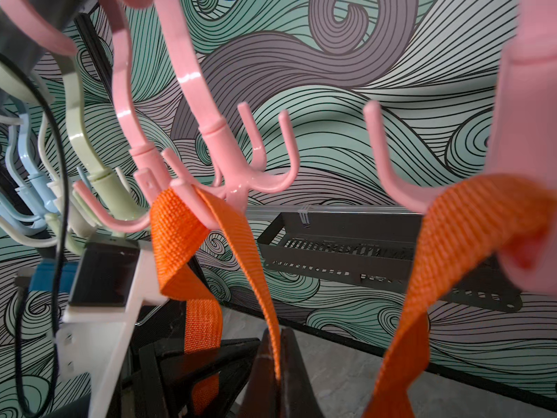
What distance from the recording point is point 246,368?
0.616 ft

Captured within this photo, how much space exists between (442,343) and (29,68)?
2.536 ft

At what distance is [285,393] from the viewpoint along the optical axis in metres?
0.064

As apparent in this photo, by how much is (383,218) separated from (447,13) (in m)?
0.305

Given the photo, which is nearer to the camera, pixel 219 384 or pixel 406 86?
pixel 219 384

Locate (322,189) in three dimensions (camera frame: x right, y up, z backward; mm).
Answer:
(102, 42, -541)

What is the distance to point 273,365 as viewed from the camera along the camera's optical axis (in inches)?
2.98

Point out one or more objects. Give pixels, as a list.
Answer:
- pink hook (219, 145)
- strap (245, 254)

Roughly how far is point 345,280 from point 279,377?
1.205 feet

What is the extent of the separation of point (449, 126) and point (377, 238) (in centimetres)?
22.0

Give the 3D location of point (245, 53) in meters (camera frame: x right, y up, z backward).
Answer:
(-0.068, 0.301, -0.481)

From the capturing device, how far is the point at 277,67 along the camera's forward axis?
46.5 cm

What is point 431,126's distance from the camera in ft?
1.287

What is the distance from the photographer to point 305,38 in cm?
41.9

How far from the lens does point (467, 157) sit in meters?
0.386

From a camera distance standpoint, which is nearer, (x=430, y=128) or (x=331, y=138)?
(x=430, y=128)

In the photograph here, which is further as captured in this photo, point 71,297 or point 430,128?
point 430,128

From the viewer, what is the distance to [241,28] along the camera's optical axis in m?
0.462
